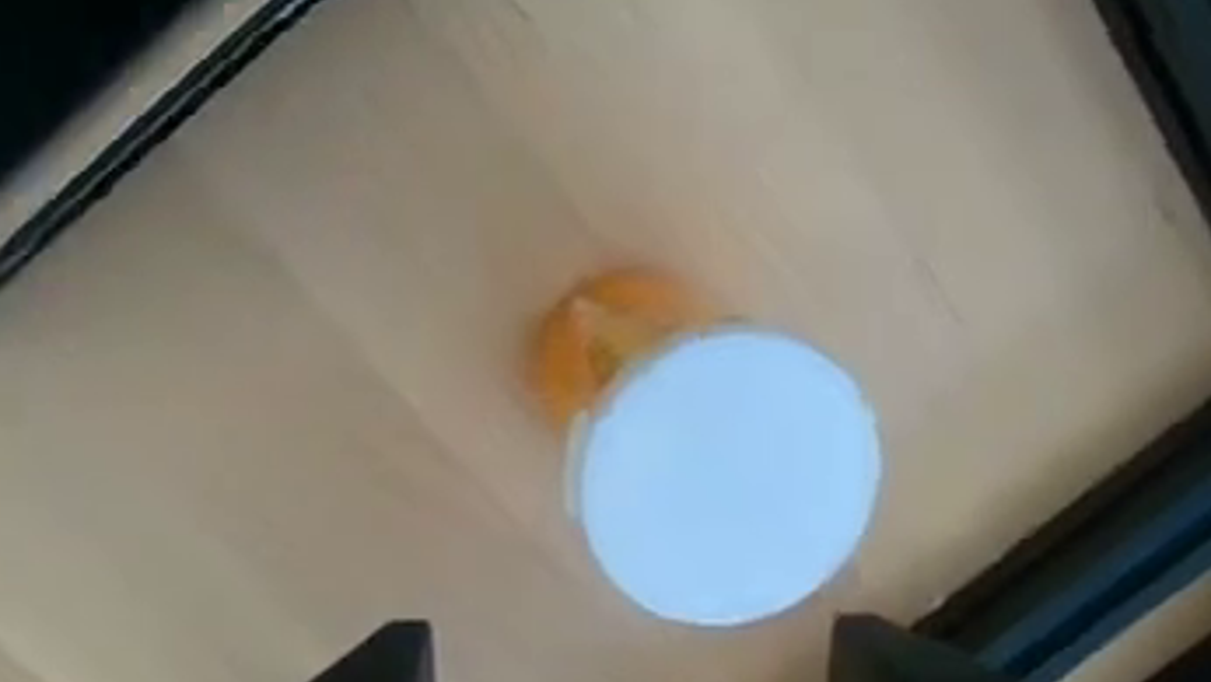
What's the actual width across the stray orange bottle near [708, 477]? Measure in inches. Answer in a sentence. The width of the stray orange bottle near [708, 477] is 1.6in.
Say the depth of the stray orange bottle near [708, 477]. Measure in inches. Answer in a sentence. The depth of the stray orange bottle near [708, 477] is 6.2in.
